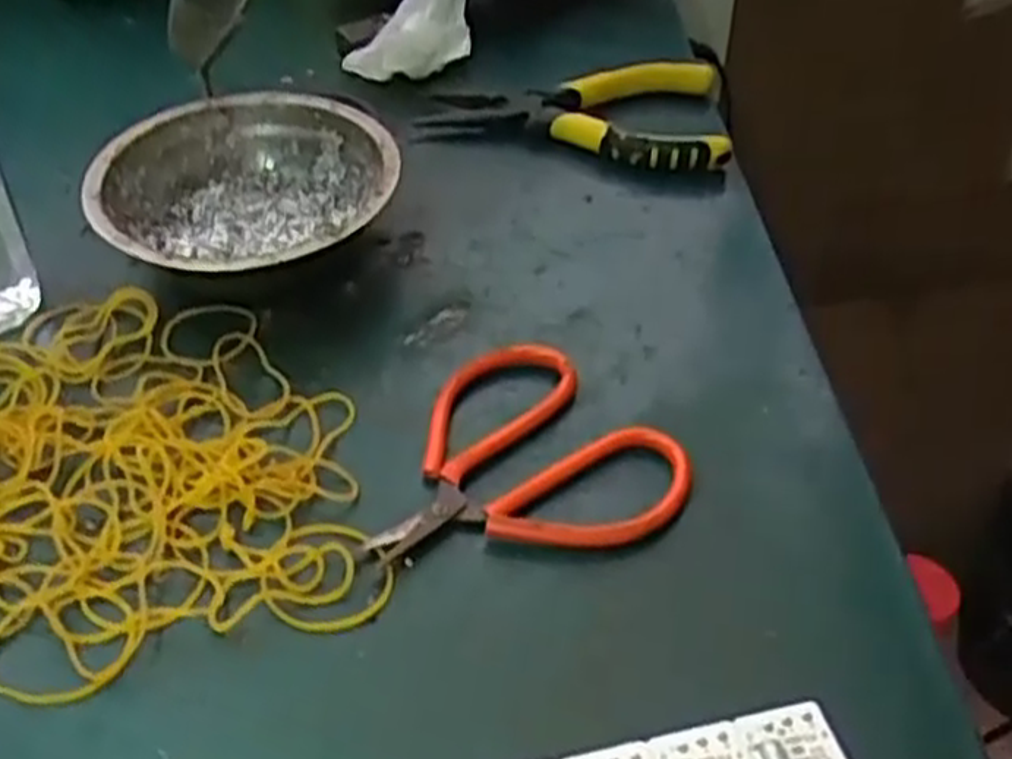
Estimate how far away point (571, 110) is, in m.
0.478
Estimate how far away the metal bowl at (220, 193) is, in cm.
44.2
